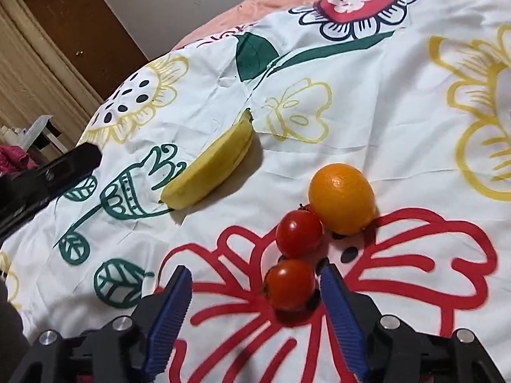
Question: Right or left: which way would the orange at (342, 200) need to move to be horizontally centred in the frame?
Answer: Left.

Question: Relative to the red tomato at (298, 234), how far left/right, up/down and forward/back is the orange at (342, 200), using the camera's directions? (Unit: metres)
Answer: Right by 0.023 m; up by 0.020 m; back by 0.009 m.

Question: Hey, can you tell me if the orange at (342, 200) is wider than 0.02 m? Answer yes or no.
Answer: Yes.

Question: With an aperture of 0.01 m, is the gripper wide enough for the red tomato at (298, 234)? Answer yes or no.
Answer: No.

